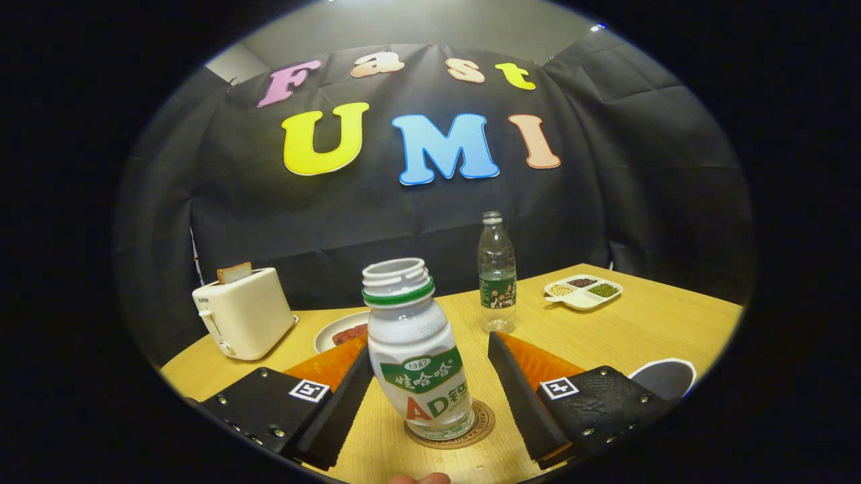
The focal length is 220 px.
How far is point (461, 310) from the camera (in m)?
0.486
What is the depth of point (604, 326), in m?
0.275
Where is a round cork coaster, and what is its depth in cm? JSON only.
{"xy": [482, 411], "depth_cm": 15.8}
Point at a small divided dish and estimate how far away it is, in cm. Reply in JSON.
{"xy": [581, 300], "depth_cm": 38.2}
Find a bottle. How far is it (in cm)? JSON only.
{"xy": [498, 267], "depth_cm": 31.1}
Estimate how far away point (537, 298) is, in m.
0.478
